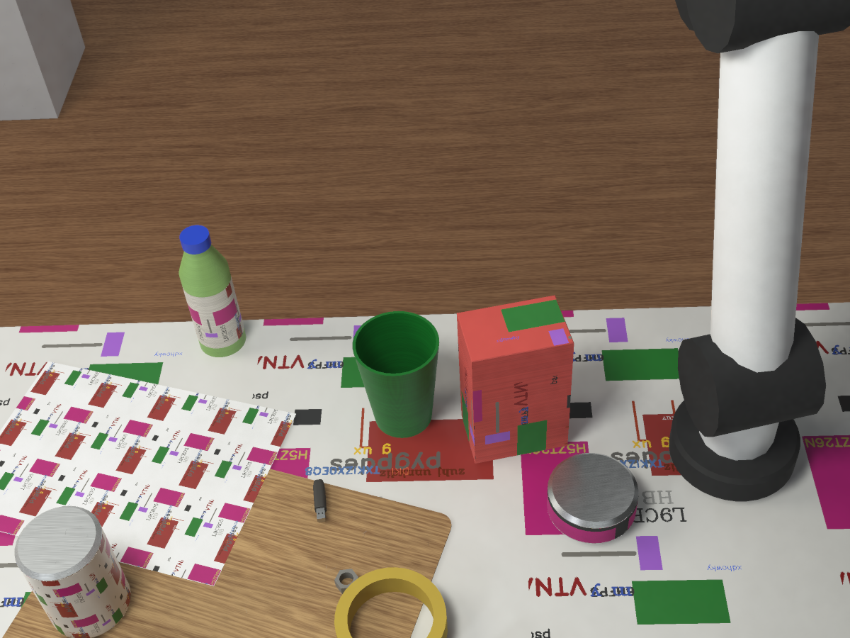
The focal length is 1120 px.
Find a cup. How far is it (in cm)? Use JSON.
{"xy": [397, 354], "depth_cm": 115.1}
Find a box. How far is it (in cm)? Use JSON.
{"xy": [515, 378], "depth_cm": 103.9}
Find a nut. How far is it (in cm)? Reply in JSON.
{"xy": [343, 576], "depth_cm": 103.7}
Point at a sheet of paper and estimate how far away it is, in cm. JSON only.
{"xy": [139, 465], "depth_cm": 114.3}
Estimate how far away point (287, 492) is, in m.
1.111
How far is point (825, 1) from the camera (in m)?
0.805
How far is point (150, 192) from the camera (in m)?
2.429
